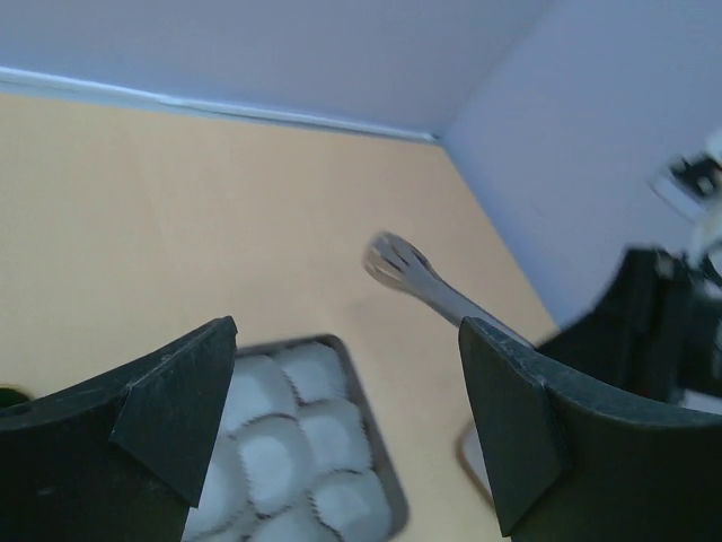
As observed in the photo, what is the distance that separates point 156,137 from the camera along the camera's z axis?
0.514 metres

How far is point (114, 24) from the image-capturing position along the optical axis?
0.462 meters

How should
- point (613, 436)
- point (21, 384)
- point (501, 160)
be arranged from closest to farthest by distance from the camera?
point (613, 436), point (21, 384), point (501, 160)

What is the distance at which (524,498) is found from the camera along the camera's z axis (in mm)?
95

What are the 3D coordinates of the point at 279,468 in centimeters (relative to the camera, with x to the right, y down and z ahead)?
(-7.2, 16.0, 37.0)

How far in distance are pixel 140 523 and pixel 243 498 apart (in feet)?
0.887

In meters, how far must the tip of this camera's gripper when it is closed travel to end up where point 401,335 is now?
0.410

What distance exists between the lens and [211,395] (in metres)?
0.131

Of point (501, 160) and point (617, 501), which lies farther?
point (501, 160)

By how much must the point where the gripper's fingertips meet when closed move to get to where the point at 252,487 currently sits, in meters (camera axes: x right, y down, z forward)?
(-0.081, 0.147, 0.192)

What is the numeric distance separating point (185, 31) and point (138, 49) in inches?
2.25

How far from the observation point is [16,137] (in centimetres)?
42.1

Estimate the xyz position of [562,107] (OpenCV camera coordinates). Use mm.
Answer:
(334, -285, 738)

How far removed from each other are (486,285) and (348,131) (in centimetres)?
34.7

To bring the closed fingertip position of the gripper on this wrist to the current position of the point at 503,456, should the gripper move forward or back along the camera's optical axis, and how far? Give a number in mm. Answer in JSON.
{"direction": "back", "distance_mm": 40}

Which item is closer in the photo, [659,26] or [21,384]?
[21,384]

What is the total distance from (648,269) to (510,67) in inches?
26.96

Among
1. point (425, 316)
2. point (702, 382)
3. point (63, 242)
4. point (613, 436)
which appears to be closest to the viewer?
point (613, 436)

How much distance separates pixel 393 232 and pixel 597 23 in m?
0.462

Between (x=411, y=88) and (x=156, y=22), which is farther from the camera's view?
(x=411, y=88)

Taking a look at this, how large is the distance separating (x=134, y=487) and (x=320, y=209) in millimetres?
530

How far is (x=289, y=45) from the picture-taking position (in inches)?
22.74

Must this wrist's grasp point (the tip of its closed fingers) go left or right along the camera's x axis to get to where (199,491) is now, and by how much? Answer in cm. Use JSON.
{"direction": "left", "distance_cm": 4.0}

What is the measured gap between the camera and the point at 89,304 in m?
0.375

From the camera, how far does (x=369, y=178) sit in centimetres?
70.1

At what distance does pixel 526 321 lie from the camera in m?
0.724

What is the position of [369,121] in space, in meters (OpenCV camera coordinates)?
(0.009, -0.277, 0.784)
